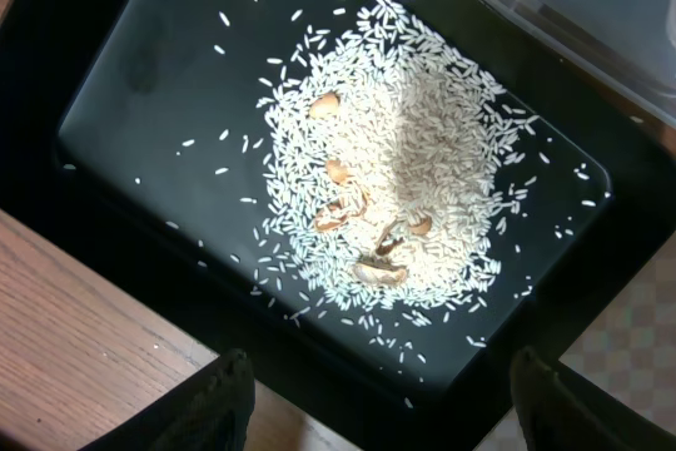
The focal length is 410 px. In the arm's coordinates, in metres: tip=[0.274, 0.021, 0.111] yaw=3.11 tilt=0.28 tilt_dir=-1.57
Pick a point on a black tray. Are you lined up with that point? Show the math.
Black tray: pixel (84, 207)
Spot straight below the gripper: (379, 253)
Error right in the picture: about -0.150 m
Error up in the picture: about 0.022 m
Picture right, in the arm's axes = (cos(yaw), sin(yaw)) = (cos(3.11), sin(3.11)) = (-1.000, 0.032)
Picture up, in the arm's axes = (-sin(yaw), cos(yaw)) = (-0.032, -1.000)
Move = error right * picture right + error up * picture up = -0.150 * (-1.000, 0.032) + 0.022 * (-0.032, -1.000) = (0.149, -0.027) m
New position = tip + move = (0.274, 0.021) + (0.149, -0.027) = (0.423, -0.006) m
Distance to move = sqrt(0.149^2 + (-0.027)^2) = 0.151 m
Lined up (within 0.02 m)? 0.151 >= 0.02, so no
